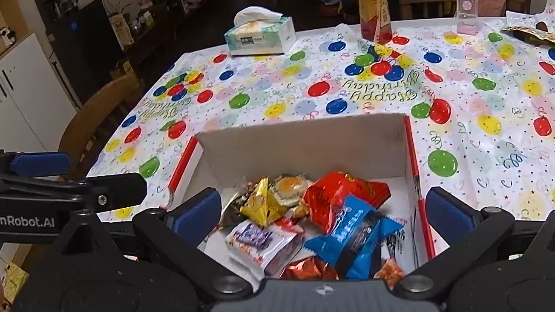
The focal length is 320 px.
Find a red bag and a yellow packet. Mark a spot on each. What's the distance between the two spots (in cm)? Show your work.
Red bag: at (326, 196), depth ≈ 33.6 cm
Yellow packet: at (262, 207), depth ≈ 34.7 cm
Difference across the image ≈ 7.5 cm
Depth difference = 34.7 - 33.6 = 1.1 cm
Total distance = √(difference across the image² + depth difference²) = √(7.5² + 1.1²) = 7.6 cm
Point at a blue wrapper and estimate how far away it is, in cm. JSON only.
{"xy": [359, 227], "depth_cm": 27.8}
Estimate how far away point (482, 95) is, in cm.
50.9
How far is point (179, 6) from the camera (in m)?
3.302
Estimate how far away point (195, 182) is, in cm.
38.2
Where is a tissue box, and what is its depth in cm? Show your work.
Position in the image: (254, 37)
Edges: (226, 42), (295, 33)
Size in the image = √((295 - 226)² + (42 - 33)²) = 70 px
Real size ≈ 17.8 cm
Distance from the camera = focal length · real size / size in the image = 320 · 17.8 / 70 = 81.4 cm
